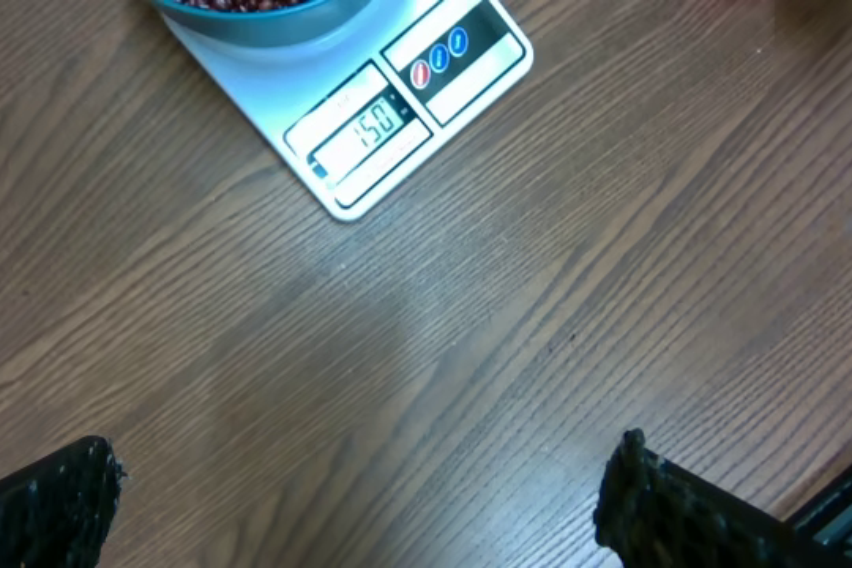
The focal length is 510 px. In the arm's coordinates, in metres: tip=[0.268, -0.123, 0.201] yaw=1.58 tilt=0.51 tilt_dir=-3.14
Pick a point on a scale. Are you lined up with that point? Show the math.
Scale: pixel (404, 97)
Where the gripper would land: (365, 360)
Error right in the picture ≈ 0.021 m
Error up in the picture ≈ 0.151 m
Picture right, in the arm's axes = (cos(yaw), sin(yaw)) = (cos(1.58), sin(1.58)) = (-0.009, 1.000)
Picture up, in the arm's axes = (-sin(yaw), cos(yaw)) = (-1.000, -0.009)
Move = error right * picture right + error up * picture up = 0.021 * (-0.009, 1.000) + 0.151 * (-1.000, -0.009) = (-0.151, 0.020) m
Target = tip + move = (0.268, -0.123) + (-0.151, 0.020) = (0.117, -0.103) m
Length of the move = sqrt((-0.151)^2 + 0.020^2) = 0.152 m
Lined up (within 0.02 m)? 0.152 >= 0.02, so no
